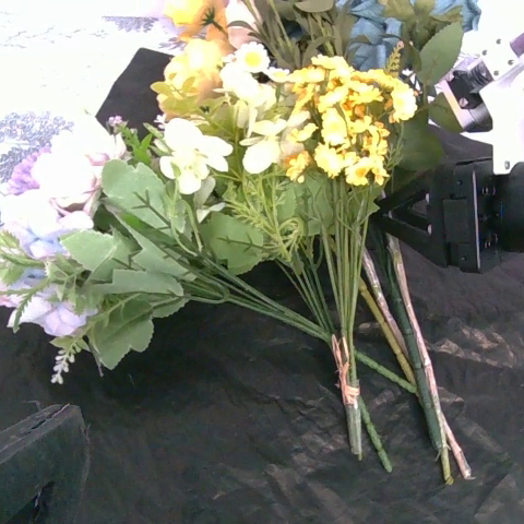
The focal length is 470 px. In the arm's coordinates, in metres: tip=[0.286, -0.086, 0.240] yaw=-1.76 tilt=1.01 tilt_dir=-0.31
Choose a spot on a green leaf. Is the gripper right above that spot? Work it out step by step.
Green leaf: pixel (441, 49)
Going straight down, the gripper lands at: (242, 516)
Gap right in the image ~ 0.135 m
Gap up in the image ~ 0.331 m
Image right, in the arm's axes = (cos(yaw), sin(yaw)) = (cos(-1.76), sin(-1.76)) = (-0.188, -0.982)
Image up, in the arm's axes = (-sin(yaw), cos(yaw)) = (0.982, -0.188)
Move = gap right * image right + gap up * image up = 0.135 * (-0.188, -0.982) + 0.331 * (0.982, -0.188) = (0.300, -0.195) m
Target = tip + move = (0.286, -0.086) + (0.300, -0.195) = (0.586, -0.281) m
Distance to move = sqrt(0.300**2 + (-0.195)**2) = 0.358 m
Lined up (within 0.02 m)? 0.358 >= 0.02, so no
